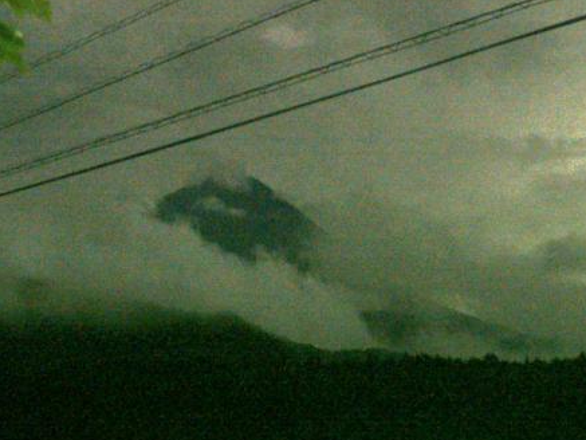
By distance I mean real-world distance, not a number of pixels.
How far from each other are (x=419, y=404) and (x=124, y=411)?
52.8 feet

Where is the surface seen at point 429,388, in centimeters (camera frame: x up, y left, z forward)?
(-809, -658, 5427)

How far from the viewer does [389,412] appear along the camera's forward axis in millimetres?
59020

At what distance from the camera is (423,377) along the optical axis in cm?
5503

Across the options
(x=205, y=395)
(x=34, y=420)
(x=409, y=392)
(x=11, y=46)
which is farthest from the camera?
(x=205, y=395)

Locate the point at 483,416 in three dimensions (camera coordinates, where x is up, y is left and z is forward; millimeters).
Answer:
(-8421, -8162, 48326)

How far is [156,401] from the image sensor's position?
63847 millimetres

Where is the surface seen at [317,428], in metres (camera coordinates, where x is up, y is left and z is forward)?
(-11.05, -1.28, 59.92)

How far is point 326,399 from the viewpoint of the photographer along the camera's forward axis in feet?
200

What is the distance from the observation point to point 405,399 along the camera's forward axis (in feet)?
185

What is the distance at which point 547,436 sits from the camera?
4316 centimetres

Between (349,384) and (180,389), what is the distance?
432 inches

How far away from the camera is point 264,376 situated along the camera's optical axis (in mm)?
64898

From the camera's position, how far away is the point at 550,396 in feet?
140

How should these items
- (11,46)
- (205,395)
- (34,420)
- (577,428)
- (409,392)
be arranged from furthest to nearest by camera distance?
(205,395)
(409,392)
(34,420)
(577,428)
(11,46)

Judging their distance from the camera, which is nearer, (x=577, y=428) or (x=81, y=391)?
(x=577, y=428)

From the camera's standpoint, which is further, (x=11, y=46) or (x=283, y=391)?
(x=283, y=391)

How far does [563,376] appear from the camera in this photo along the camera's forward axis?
135ft

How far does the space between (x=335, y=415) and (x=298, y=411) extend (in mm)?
2026

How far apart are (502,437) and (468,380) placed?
184 inches

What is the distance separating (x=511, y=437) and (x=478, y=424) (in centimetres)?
405

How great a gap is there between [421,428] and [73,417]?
646 inches

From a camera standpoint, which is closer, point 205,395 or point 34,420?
point 34,420
